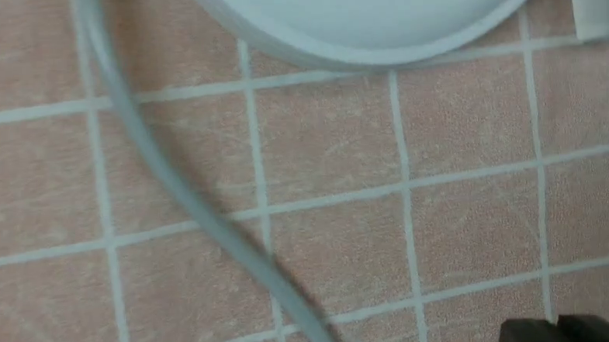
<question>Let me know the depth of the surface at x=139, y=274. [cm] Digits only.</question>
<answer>22</answer>
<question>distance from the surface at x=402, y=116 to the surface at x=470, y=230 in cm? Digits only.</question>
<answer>5</answer>
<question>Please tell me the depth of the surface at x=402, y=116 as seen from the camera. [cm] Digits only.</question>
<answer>25</answer>
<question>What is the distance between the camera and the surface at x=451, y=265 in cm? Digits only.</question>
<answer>26</answer>
